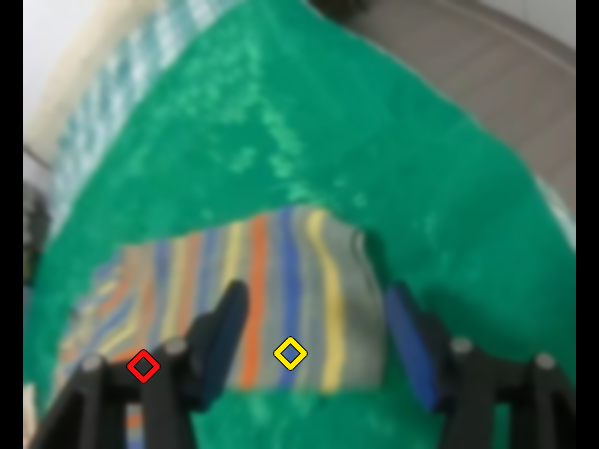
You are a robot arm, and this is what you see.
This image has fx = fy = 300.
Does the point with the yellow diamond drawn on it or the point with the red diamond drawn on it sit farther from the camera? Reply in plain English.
As for the point with the yellow diamond drawn on it and the point with the red diamond drawn on it, the farther away is the point with the yellow diamond drawn on it.
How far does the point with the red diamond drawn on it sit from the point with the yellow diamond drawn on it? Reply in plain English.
The vector from the point with the yellow diamond drawn on it to the point with the red diamond drawn on it has a length of 3.8 inches.
